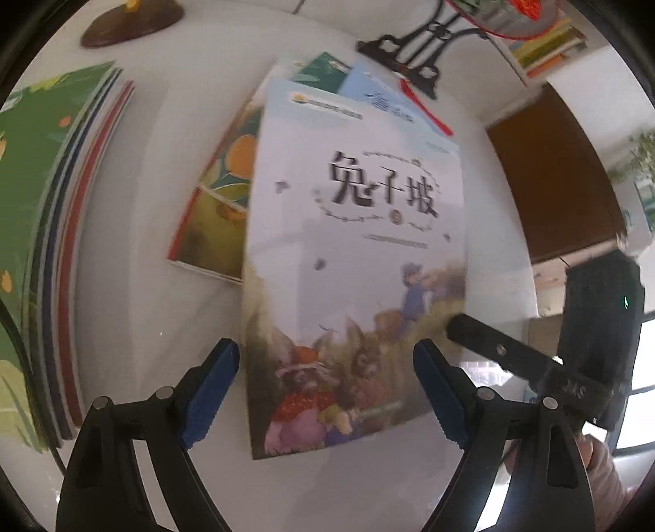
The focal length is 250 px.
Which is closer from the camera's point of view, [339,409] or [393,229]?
[339,409]

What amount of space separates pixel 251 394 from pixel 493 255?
31.8 centimetres

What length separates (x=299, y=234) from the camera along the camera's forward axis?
0.124 m

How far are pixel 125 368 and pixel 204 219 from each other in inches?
3.40

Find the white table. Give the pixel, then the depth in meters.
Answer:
(143,287), 0.102 meters

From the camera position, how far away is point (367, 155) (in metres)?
0.144

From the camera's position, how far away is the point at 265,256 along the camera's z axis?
117mm

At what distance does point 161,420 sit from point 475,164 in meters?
0.452

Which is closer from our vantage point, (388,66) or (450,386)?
(450,386)

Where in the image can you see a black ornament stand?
[414, 51]

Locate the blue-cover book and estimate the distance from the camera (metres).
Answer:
(381,96), 0.197 metres

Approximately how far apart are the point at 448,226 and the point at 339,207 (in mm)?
94

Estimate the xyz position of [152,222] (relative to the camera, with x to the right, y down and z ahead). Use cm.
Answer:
(-9.2, -2.6, 11.0)

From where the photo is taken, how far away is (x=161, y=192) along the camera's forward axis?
11.4cm

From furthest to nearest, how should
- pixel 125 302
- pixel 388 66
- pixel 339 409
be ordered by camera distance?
pixel 388 66, pixel 339 409, pixel 125 302

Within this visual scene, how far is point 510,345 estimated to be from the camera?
11.0 centimetres

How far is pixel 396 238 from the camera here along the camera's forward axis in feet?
0.493

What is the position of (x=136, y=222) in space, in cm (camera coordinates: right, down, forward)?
(-10.1, -2.7, 10.5)

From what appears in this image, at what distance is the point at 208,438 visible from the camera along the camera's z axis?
0.098 meters

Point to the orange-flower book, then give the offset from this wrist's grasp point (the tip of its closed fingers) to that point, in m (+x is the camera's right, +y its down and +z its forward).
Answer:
[217, 205], offset (-0.055, -0.069, -0.013)

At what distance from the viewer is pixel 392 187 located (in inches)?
5.94
